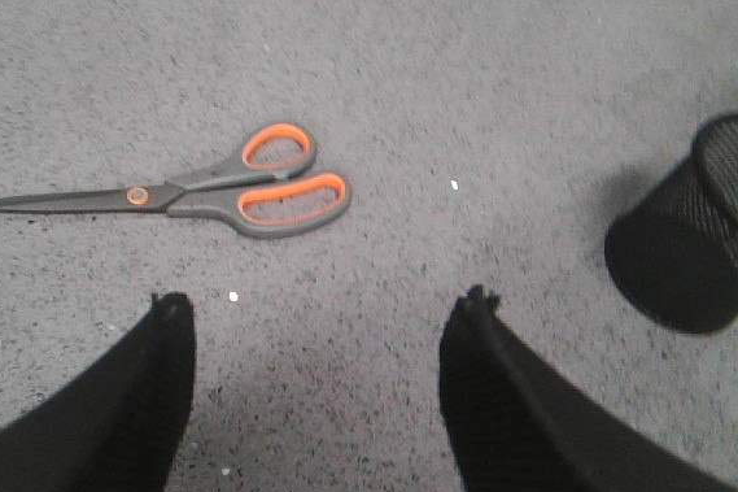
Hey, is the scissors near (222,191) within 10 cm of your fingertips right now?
no
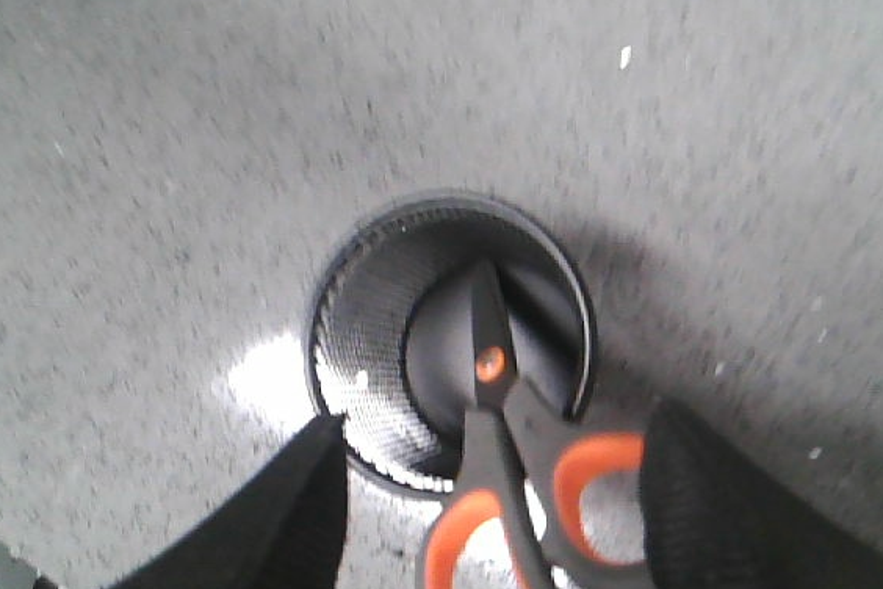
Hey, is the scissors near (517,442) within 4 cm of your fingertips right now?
no
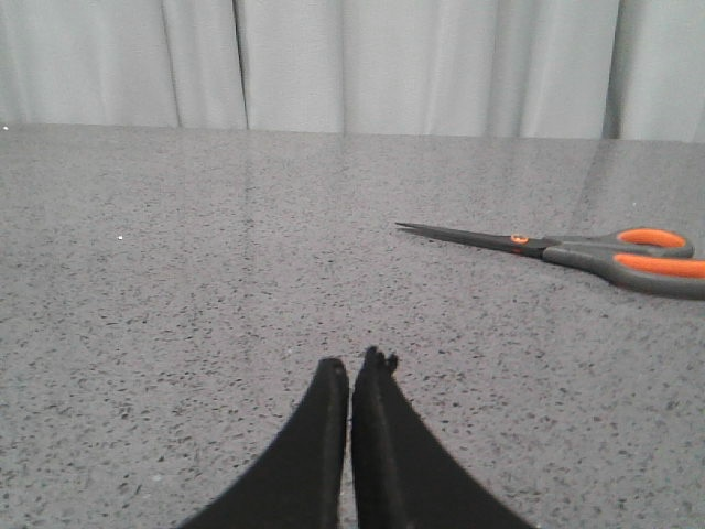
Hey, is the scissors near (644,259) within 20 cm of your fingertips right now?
no
